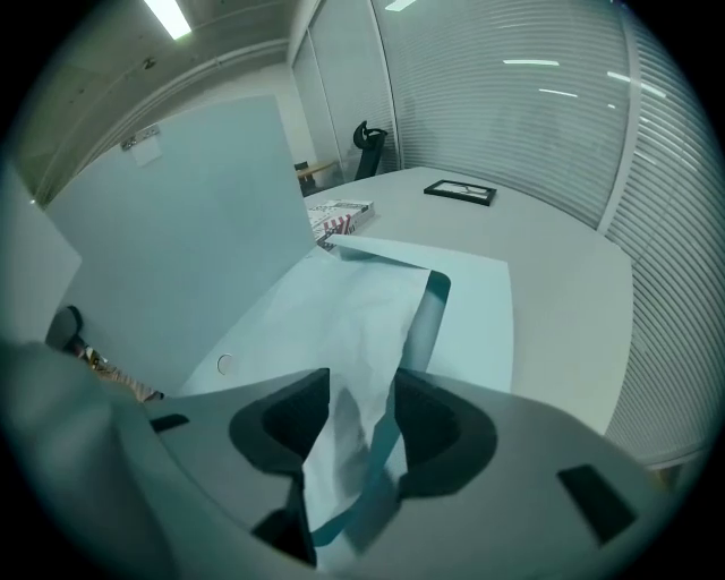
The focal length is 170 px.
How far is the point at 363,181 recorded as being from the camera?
71.2cm

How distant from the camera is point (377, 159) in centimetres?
80.9

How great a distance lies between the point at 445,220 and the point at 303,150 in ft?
9.64

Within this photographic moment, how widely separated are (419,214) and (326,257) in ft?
0.85

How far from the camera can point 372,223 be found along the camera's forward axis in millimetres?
386

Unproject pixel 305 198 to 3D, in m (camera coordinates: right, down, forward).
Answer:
(-0.246, -0.388, 0.684)

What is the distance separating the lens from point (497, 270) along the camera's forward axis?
0.493 feet

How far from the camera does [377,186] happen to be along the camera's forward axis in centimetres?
61.0

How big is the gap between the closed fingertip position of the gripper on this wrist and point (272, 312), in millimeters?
154

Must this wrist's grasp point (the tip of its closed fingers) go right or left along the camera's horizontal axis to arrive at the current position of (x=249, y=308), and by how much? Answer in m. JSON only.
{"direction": "left", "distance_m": 0.154}

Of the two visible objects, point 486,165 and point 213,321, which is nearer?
point 213,321

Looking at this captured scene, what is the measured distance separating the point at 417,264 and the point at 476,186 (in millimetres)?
535

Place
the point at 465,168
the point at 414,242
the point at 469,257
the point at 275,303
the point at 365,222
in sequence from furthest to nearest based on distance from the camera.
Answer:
the point at 465,168 → the point at 365,222 → the point at 414,242 → the point at 275,303 → the point at 469,257

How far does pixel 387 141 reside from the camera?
911 mm

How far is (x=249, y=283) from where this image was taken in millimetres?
213

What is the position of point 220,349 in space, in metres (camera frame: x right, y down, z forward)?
(-0.190, 0.085, 0.185)

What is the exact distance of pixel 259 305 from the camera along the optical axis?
0.22 meters

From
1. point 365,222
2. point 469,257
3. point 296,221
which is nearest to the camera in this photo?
point 469,257

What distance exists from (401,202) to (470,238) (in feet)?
0.79

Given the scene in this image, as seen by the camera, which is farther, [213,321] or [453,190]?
[453,190]

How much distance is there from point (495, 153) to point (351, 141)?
1323mm

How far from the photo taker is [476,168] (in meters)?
0.56

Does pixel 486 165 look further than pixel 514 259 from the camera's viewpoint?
Yes

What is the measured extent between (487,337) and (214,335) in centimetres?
30.5

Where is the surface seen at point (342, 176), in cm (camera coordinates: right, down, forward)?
(-22.0, -132.5, 182.8)

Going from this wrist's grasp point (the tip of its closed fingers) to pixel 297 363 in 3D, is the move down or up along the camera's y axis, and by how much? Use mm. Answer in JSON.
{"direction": "down", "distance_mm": 25}

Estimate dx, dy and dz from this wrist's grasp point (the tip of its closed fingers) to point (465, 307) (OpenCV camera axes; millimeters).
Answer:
(96, -35, 27)
